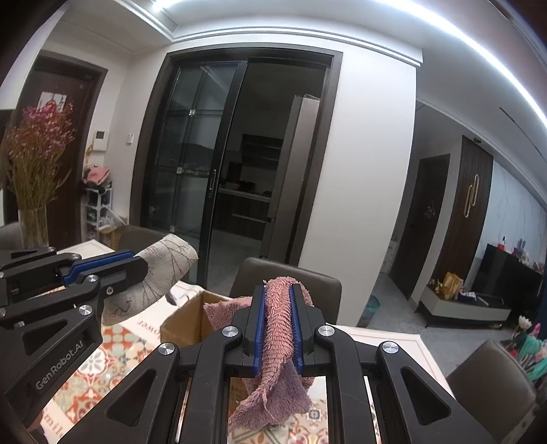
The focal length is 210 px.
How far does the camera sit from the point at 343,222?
134.1cm

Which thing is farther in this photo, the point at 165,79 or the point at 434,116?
the point at 434,116

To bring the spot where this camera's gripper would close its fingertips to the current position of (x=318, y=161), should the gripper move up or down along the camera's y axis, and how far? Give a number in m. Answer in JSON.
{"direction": "up", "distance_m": 0.512}

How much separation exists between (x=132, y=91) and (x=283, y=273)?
2176mm

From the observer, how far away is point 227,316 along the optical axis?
14.4 cm

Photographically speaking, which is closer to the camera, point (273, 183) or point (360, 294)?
point (360, 294)

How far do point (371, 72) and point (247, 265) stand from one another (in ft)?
5.006

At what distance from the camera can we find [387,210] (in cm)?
127.0

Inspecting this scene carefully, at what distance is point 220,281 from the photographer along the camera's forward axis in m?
2.096

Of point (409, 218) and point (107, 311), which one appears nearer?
point (107, 311)

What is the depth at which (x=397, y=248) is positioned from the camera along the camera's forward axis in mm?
3211

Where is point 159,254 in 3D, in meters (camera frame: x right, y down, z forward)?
(-0.085, 0.014, 0.135)

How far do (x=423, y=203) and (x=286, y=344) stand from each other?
11.349 ft

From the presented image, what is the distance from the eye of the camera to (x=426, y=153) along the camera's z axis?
2.590 m

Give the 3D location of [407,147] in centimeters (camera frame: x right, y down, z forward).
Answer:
(89.1, -59.9, 114.9)

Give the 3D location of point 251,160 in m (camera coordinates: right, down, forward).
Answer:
(-0.438, -1.316, 3.506)

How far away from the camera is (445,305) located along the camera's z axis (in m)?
1.668

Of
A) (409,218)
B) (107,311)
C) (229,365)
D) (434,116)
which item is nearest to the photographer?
(229,365)

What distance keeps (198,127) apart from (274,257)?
1.231 m

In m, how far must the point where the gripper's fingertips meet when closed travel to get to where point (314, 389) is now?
0.382

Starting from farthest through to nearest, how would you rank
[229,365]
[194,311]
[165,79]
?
[165,79], [194,311], [229,365]

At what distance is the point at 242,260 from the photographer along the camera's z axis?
2752mm

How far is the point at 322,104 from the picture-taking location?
1.222 meters

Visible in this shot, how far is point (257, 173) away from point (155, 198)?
2259 mm

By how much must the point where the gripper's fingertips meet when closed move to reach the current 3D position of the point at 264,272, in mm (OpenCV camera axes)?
(-45, 92, 589)

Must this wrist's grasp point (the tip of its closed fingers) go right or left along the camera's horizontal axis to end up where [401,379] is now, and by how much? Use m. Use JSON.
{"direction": "right", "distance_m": 0.040}

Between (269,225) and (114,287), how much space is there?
1610 millimetres
